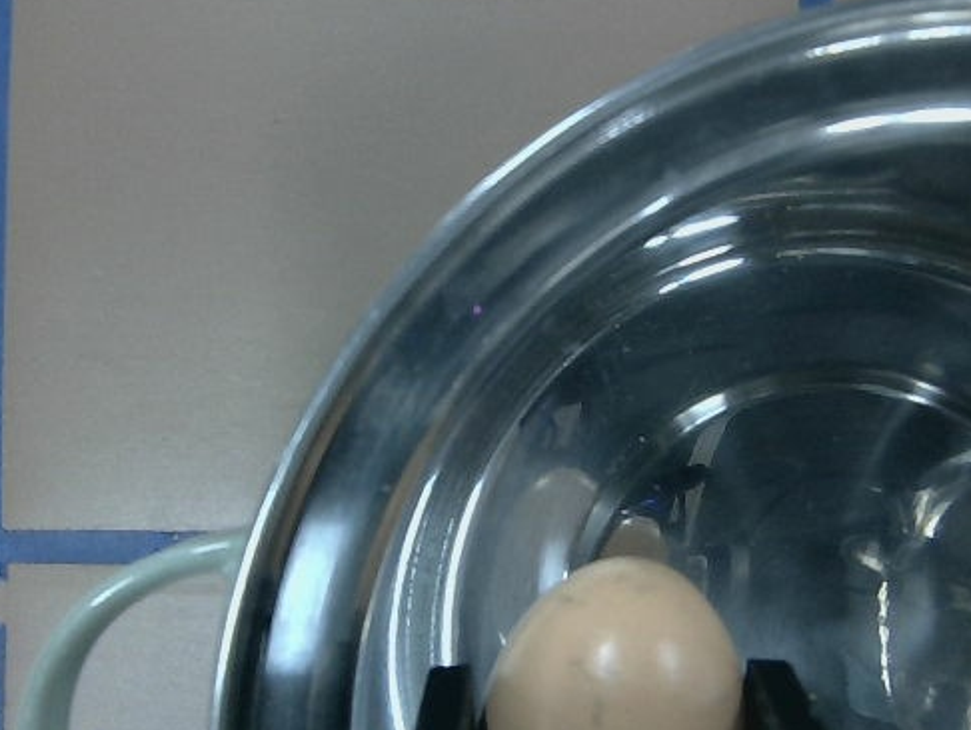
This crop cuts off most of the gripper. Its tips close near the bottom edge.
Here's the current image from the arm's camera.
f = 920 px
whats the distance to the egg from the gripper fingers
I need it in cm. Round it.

2 centimeters

